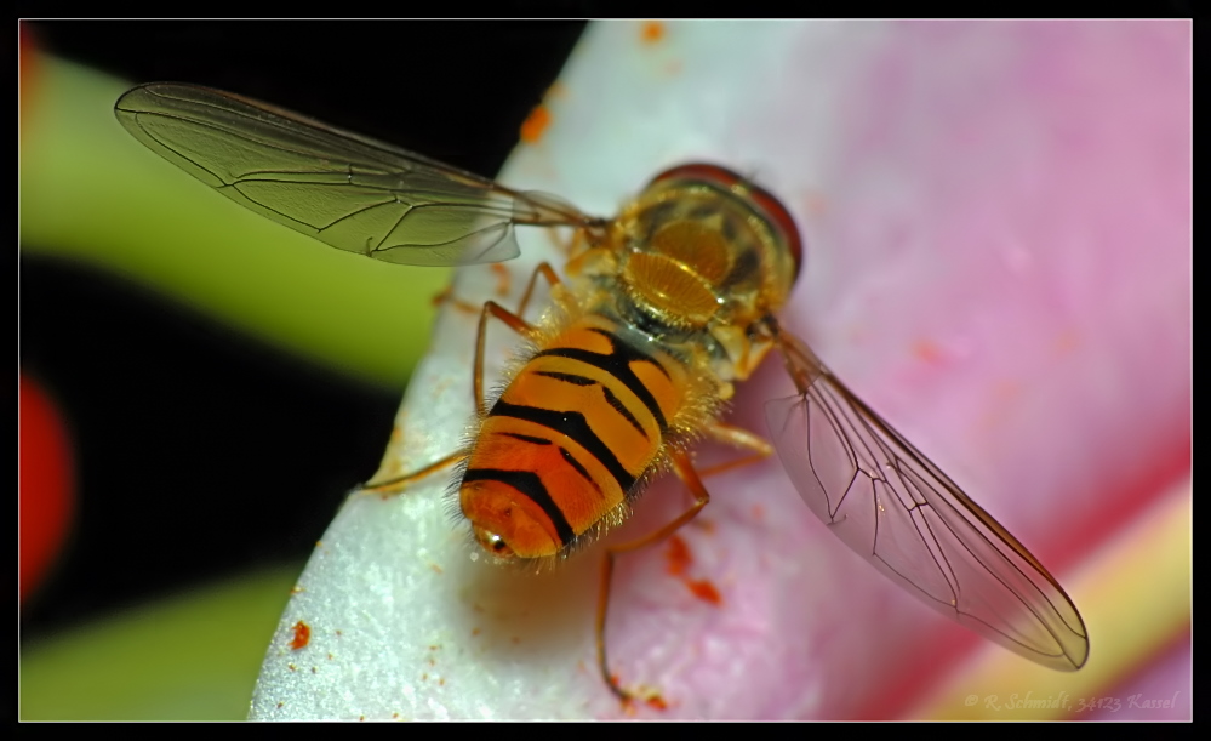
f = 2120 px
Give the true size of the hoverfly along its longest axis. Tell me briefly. Around 1.9 centimetres long.
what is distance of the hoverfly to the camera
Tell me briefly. Around 3.7 centimetres.
